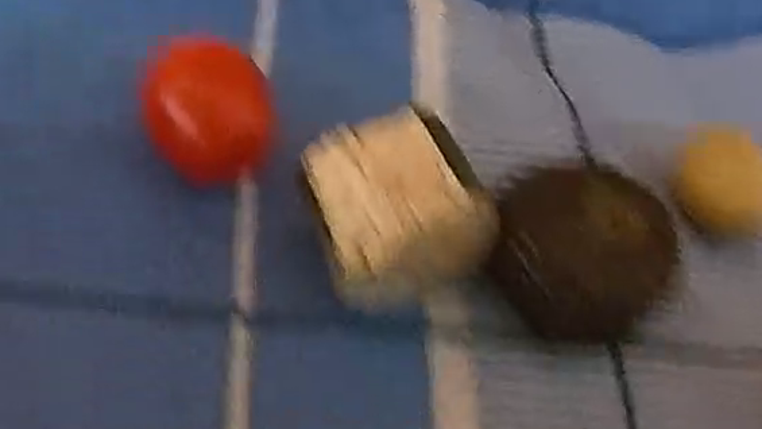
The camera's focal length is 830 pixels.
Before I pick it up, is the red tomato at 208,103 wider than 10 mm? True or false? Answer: True
